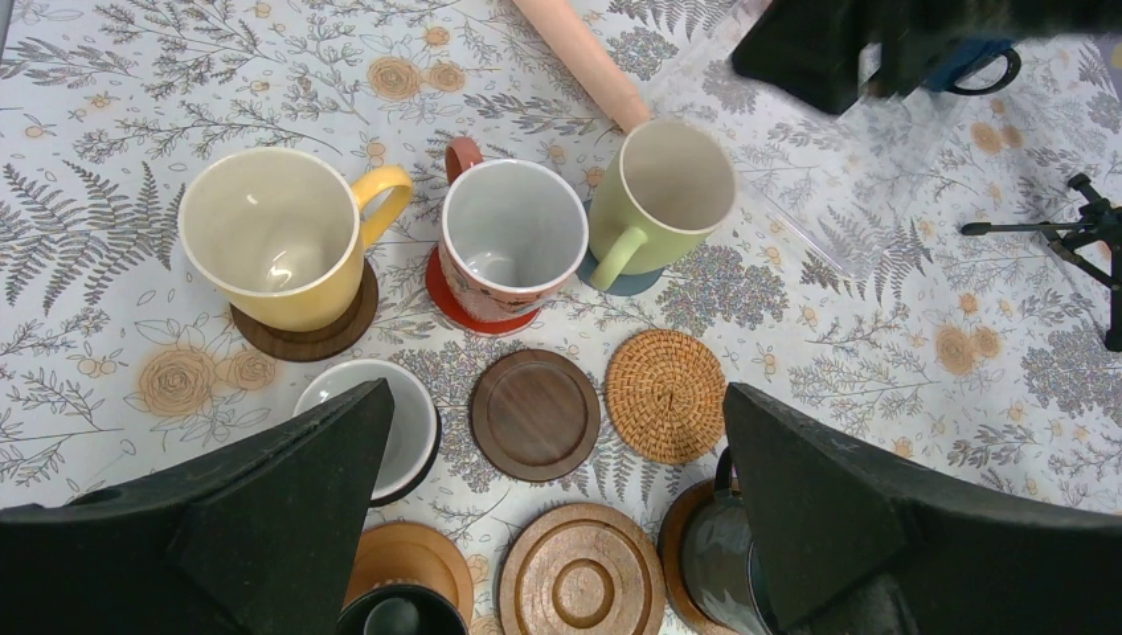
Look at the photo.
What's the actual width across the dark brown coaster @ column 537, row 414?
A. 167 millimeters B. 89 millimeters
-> B
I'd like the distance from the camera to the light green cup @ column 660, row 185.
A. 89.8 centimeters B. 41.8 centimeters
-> B
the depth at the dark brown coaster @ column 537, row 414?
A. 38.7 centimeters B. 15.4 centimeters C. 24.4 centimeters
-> A
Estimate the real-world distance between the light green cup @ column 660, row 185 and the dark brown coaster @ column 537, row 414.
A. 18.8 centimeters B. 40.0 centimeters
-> A
